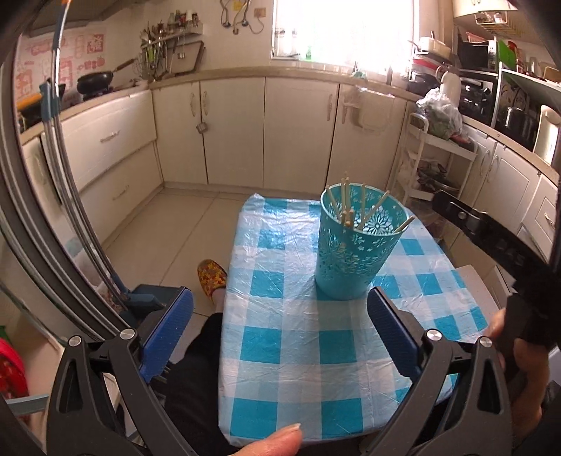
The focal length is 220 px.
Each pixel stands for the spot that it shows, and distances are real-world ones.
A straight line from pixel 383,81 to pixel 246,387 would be 183.6 cm long.
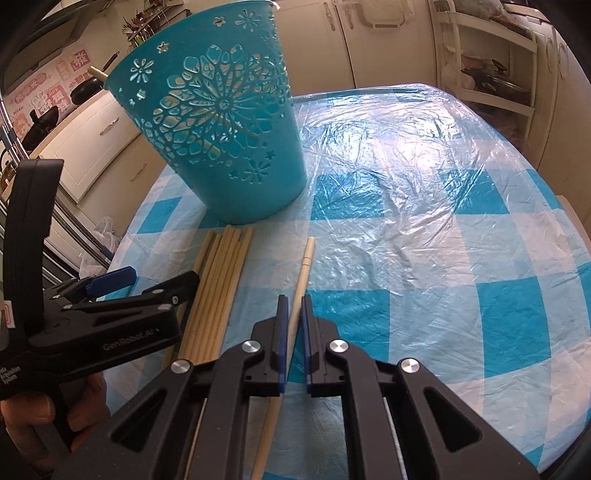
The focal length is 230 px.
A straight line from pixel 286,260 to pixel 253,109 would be 10.2 cm long.
